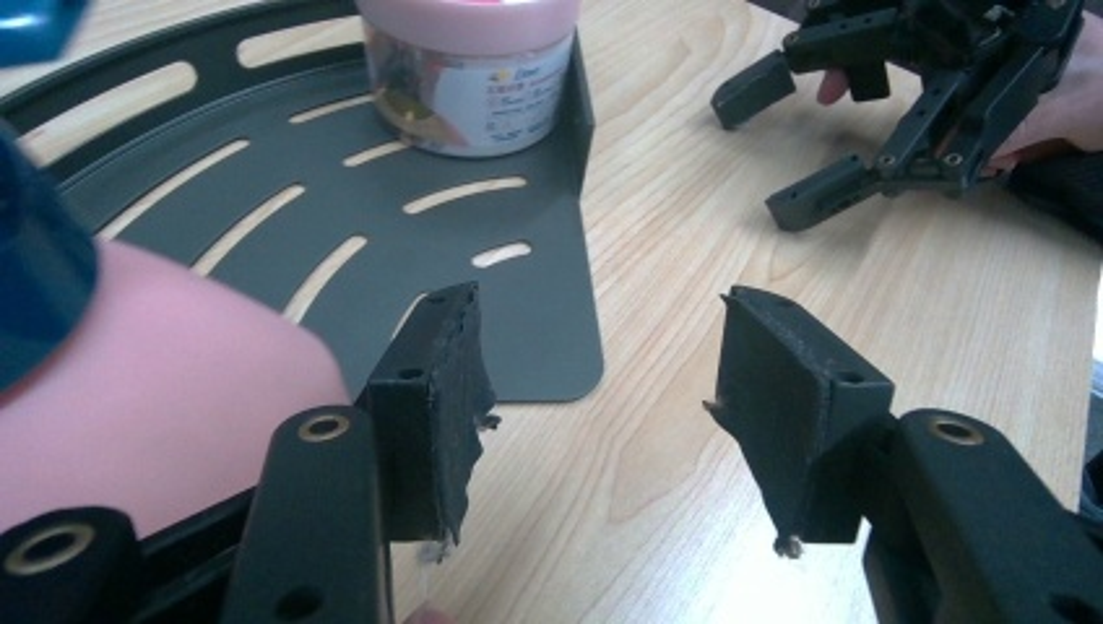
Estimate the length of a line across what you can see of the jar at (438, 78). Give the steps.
True size ≈ 8.4 cm
Edges: (370, 78), (563, 78)
Apparent size = 563 - 370 = 193 px
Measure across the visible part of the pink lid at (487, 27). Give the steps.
True size ≈ 7.9 cm
Edges: (375, 27), (573, 27)
Apparent size = 573 - 375 = 198 px
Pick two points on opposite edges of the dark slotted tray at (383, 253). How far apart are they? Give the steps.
True size ≈ 20.6 cm
Edges: (56, 174), (577, 210)
Apparent size = √((577 - 56)² + (210 - 174)²) = 522 px
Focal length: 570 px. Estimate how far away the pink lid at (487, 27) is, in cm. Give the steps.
Depth = focal length × true size / apparent size = 570 × 7.9 / 198 = 22.7 cm
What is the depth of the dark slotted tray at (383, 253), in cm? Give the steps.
Depth = focal length × true size / apparent size = 570 × 20.6 / 522 = 22.5 cm
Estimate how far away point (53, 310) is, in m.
0.062
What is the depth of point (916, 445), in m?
0.065
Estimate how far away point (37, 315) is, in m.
0.060
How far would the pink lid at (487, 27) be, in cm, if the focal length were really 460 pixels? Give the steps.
Depth = focal length × true size / apparent size = 460 × 7.9 / 198 = 18.4 cm
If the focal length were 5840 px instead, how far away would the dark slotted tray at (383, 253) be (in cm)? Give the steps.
Depth = focal length × true size / apparent size = 5840 × 20.6 / 522 = 230.5 cm
